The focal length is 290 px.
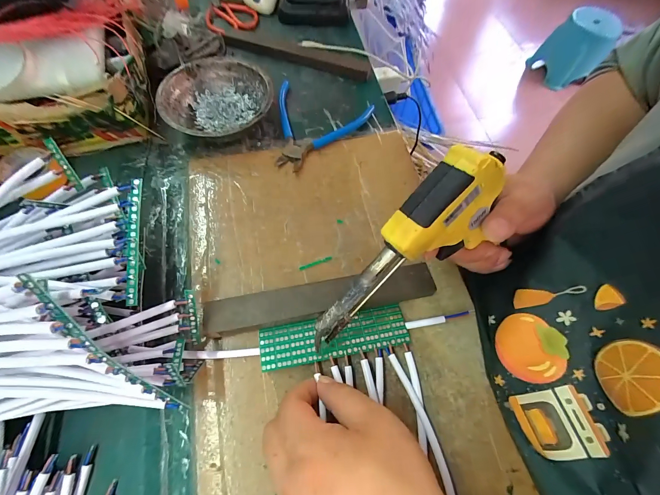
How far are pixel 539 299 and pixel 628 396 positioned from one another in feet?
0.237

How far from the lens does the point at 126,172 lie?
0.326m

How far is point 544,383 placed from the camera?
21.6 centimetres

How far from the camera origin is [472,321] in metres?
0.269

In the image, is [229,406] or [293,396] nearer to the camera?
[293,396]

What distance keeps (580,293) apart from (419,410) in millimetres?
148

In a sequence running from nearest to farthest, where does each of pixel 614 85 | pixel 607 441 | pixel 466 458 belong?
1. pixel 607 441
2. pixel 466 458
3. pixel 614 85

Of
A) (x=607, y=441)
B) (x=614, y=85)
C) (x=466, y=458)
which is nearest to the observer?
(x=607, y=441)

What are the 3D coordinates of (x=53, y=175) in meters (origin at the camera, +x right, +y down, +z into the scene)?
(-0.210, -0.054, 0.217)

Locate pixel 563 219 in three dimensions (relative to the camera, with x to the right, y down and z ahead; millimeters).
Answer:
(182, -22, 229)

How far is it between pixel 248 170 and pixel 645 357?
1.173 feet

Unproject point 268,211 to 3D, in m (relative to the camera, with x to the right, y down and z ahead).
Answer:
(-0.066, -0.038, 0.311)

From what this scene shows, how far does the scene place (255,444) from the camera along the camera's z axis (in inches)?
8.83

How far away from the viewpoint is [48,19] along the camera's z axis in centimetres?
28.9

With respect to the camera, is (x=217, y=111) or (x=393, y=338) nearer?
(x=393, y=338)

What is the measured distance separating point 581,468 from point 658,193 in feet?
0.607

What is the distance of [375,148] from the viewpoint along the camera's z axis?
0.364 metres

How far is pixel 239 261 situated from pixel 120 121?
21.0 cm

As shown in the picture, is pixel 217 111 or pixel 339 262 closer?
pixel 339 262

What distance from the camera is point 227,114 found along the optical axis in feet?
1.178

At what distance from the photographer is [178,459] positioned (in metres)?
0.221

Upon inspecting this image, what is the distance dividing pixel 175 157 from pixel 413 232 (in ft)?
0.968

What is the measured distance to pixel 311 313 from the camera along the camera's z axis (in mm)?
251
